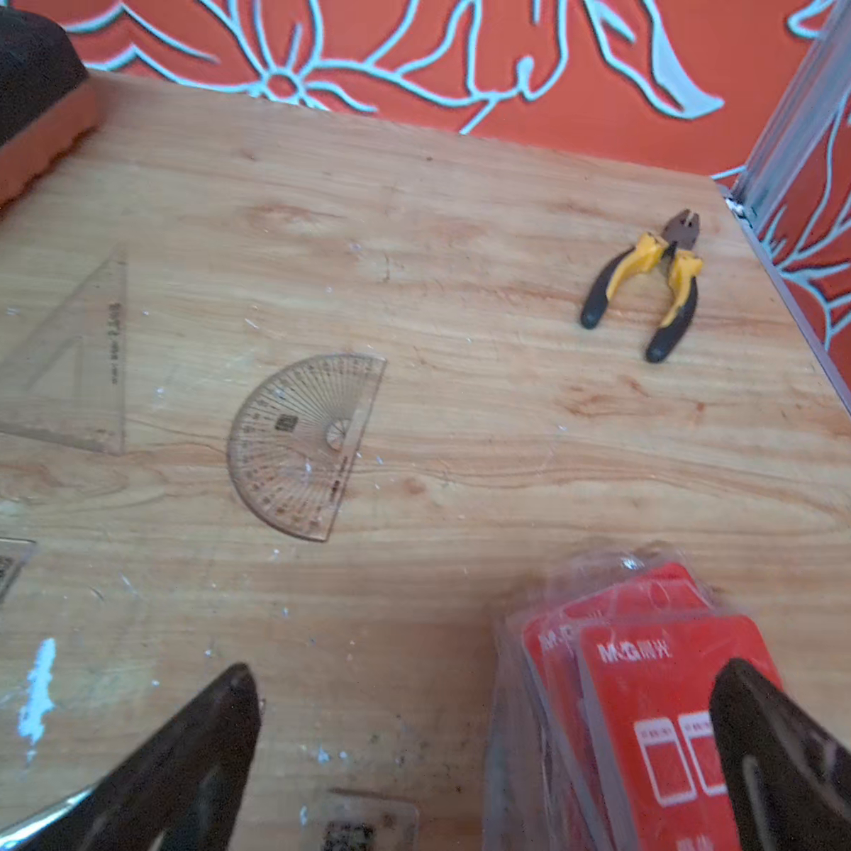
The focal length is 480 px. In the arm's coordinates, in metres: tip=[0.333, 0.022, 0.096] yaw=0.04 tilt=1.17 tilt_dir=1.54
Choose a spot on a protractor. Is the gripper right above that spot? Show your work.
Protractor: at (302, 418)
Going straight down, the gripper lands at: (446, 748)
Offset right in the picture ≈ -0.076 m
Offset up in the picture ≈ 0.119 m
Picture right, in the arm's axes = (cos(yaw), sin(yaw)) = (cos(0.04), sin(0.04)) = (0.999, 0.040)
Picture up, in the arm's axes = (-sin(yaw), cos(yaw)) = (-0.040, 0.999)
Move = offset right × picture right + offset up × picture up = -0.076 × (0.999, 0.040) + 0.119 × (-0.040, 0.999) = (-0.081, 0.116) m
New position = tip + move = (0.333, 0.022) + (-0.081, 0.116) = (0.252, 0.138) m
Length of the move = √((-0.081)² + 0.116²) = 0.141 m
Lined up (within 0.02 m)? 0.141 ≥ 0.02, so no
